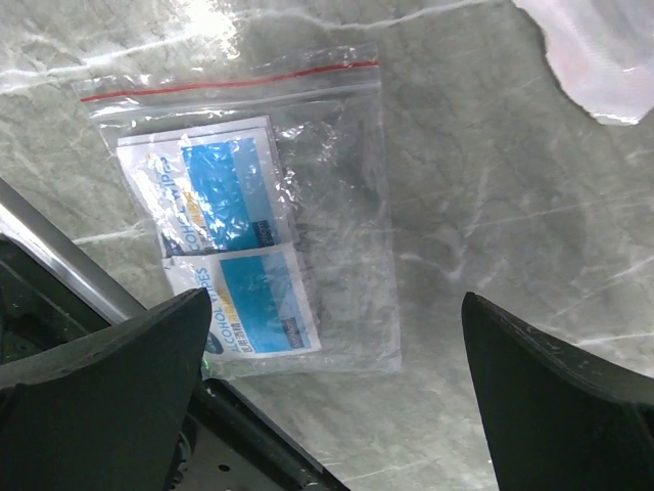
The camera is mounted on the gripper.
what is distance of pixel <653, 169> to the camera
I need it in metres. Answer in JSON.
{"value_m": 0.134}

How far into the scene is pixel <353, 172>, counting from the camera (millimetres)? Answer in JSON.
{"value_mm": 146}

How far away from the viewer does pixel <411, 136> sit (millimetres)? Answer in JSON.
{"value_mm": 137}

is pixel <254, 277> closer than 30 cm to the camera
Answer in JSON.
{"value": true}

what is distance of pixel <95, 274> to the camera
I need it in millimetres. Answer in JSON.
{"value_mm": 182}

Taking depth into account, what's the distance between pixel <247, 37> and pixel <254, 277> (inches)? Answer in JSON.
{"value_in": 3.1}

